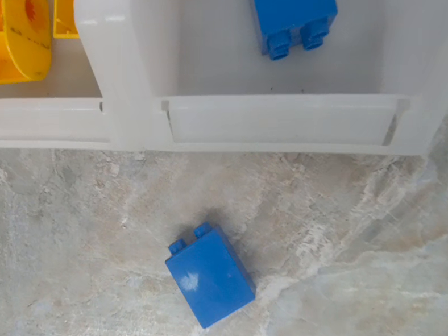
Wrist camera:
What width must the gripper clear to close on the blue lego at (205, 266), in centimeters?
about 3.3 cm

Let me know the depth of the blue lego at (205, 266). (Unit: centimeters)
about 19.3 cm

